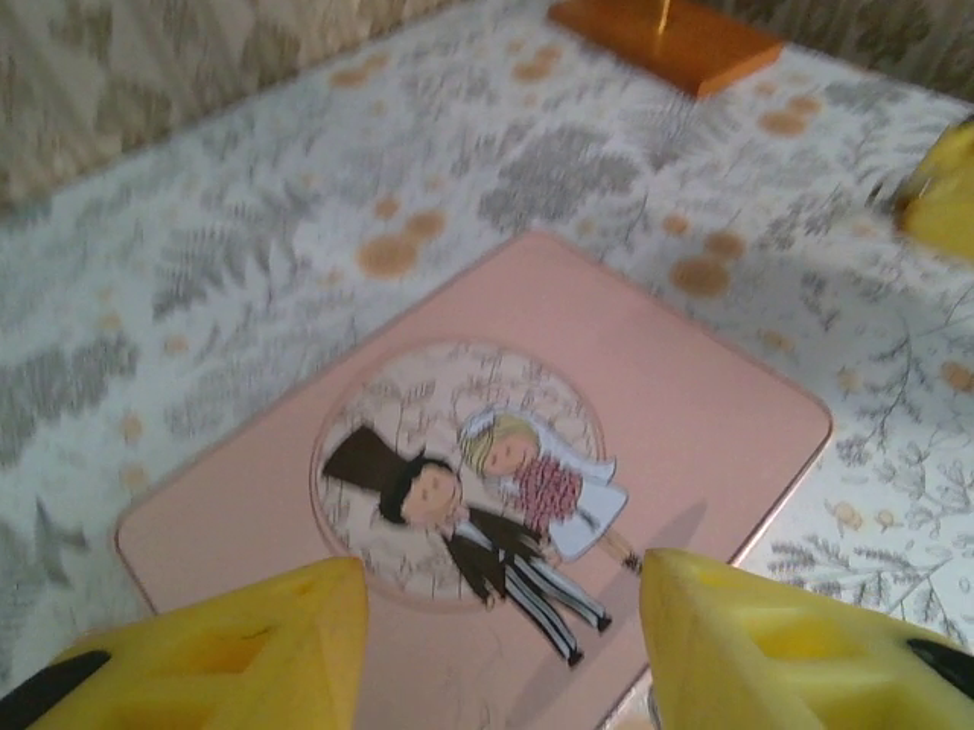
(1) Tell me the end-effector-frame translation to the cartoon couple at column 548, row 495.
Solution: right: 1.9 centimetres, down: 7.1 centimetres, forward: 11.3 centimetres
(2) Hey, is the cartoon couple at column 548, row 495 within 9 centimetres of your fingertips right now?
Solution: no
